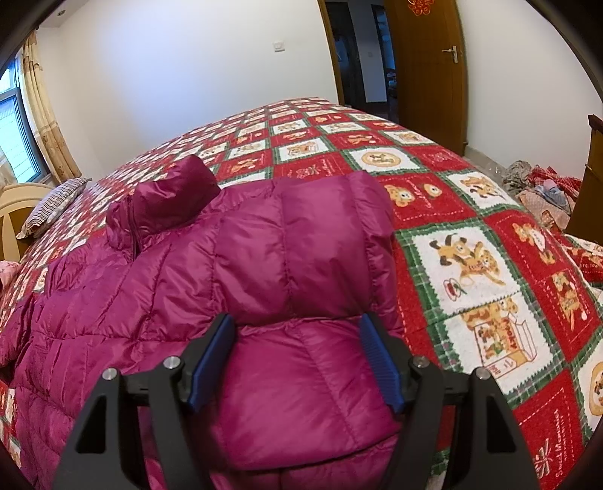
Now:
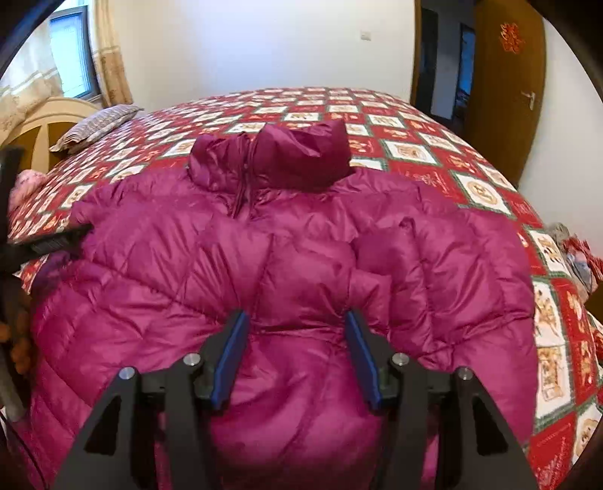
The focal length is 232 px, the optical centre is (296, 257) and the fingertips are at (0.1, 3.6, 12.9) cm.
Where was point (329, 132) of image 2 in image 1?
[178, 171]
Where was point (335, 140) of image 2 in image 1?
[188, 175]
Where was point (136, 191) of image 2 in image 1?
[75, 263]
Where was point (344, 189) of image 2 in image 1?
[207, 214]
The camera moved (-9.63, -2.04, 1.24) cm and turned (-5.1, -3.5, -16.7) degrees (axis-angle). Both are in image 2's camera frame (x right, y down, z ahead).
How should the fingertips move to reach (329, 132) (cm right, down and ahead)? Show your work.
Match in image 1: (178, 171)
Lens distortion: too large to triangulate
Estimated depth ≈ 17.7 cm
Right of the camera ≈ 2.8 cm
Down from the camera ≈ -10.8 cm
From the fingertips = (right, down, depth) − fingertips = (2.8, -10.8, 17.7) − (0.1, 3.6, 12.9) = (2.7, -14.4, 4.8) cm
Between the fingers? no
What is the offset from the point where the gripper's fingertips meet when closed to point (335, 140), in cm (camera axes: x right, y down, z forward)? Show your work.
Match in image 1: (188, 175)
Lens distortion: too large to triangulate
Estimated depth ≈ 18.0 cm
Right of the camera ≈ 3.4 cm
Down from the camera ≈ -10.1 cm
From the fingertips = (right, down, depth) − fingertips = (3.4, -10.1, 18.0) − (0.1, 3.6, 12.9) = (3.3, -13.7, 5.1) cm
Between the fingers? no
